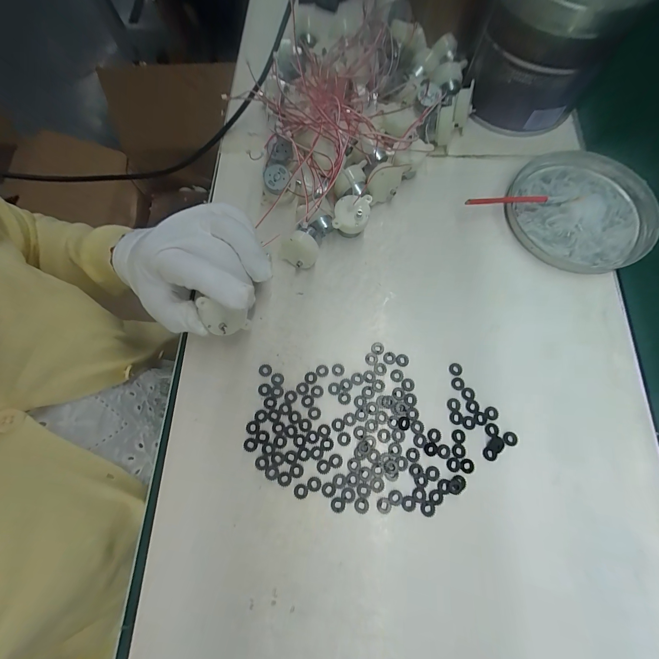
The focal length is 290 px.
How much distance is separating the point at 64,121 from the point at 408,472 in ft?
6.562

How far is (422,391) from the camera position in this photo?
0.239 meters

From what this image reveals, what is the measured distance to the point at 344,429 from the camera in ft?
0.761

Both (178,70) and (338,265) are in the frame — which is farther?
(178,70)

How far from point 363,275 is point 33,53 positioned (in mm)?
1933

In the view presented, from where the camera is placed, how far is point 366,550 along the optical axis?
20.9 cm

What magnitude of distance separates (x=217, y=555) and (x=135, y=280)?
209mm

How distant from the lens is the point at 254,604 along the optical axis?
0.651 ft

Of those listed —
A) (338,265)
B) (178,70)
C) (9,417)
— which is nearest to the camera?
(9,417)

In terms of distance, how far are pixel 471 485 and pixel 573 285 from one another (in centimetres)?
20.0

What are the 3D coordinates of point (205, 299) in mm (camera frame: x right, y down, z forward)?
(-84, -20, 196)

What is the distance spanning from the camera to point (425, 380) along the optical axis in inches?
9.52

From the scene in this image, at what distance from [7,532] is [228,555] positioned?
12.3 cm

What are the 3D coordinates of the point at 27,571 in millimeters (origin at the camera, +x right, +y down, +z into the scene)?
(-163, 131, 157)

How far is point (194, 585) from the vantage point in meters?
0.199

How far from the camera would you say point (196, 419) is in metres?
0.234

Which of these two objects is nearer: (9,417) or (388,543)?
(9,417)

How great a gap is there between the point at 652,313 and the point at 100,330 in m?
0.978

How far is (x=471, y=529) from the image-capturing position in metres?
0.211

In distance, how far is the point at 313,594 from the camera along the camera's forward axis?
202 mm

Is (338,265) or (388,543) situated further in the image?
(338,265)

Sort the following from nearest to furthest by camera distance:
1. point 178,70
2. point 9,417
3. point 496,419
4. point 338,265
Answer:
point 9,417 < point 496,419 < point 338,265 < point 178,70

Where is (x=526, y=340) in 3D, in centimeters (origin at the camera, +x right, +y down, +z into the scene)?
(16.9, 1.0, 24.8)
